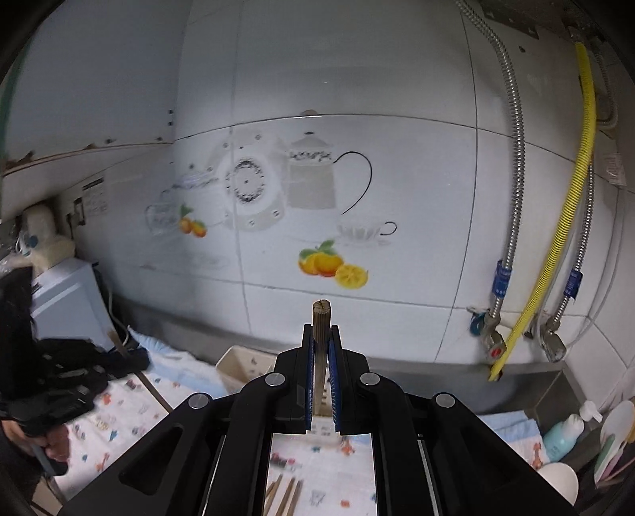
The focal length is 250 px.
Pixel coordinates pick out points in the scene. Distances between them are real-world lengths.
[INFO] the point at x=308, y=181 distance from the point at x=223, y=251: 0.182 m
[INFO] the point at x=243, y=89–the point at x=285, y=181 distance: 0.159 m
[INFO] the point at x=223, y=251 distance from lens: 0.381 m
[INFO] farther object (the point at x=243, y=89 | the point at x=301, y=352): the point at x=243, y=89
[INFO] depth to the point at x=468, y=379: 0.322 m
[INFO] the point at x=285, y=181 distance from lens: 0.316 m
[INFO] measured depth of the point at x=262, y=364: 0.348 m
